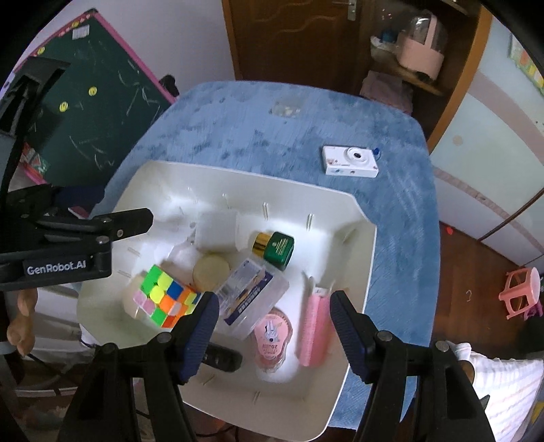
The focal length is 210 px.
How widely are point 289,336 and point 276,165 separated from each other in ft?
0.84

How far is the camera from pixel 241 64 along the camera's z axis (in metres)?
1.11

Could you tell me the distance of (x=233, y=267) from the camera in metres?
0.27

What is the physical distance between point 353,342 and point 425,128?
95.1 centimetres

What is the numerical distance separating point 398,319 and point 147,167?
402mm

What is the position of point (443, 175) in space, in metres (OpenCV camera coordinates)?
(0.793, -0.306, 0.713)

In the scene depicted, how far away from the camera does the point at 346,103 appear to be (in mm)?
402

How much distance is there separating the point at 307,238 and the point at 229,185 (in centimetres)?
12.2

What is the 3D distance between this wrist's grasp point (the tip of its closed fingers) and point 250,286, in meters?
0.09

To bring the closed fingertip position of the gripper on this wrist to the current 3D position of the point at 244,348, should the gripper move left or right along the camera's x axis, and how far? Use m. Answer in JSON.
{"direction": "left", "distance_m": 0.038}

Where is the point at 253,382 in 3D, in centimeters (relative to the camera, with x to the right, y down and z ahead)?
(-2.6, 17.2, 21.1)

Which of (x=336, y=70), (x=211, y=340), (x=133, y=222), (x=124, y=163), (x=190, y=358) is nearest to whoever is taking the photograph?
(x=190, y=358)

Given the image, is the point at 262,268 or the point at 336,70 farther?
the point at 336,70

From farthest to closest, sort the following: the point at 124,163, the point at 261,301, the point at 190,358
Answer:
1. the point at 124,163
2. the point at 261,301
3. the point at 190,358

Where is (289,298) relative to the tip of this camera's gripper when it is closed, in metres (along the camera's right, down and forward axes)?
(0.017, 0.034, 0.119)

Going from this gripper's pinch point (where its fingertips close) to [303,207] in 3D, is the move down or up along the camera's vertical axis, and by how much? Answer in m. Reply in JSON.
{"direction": "up", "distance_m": 0.076}

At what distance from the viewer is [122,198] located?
0.22m

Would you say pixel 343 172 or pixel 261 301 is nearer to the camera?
pixel 261 301

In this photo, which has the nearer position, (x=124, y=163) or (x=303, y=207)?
(x=303, y=207)

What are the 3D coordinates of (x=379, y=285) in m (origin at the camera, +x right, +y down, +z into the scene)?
(0.137, 0.059, 0.248)

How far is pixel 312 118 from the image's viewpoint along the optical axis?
1.238 feet

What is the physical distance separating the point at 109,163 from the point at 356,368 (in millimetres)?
704

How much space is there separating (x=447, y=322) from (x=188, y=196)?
127.2 cm

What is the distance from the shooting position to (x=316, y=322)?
0.708 feet

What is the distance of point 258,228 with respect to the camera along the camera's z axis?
0.29 metres

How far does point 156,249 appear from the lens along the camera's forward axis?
10.58 inches

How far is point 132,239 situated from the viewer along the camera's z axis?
0.858 feet
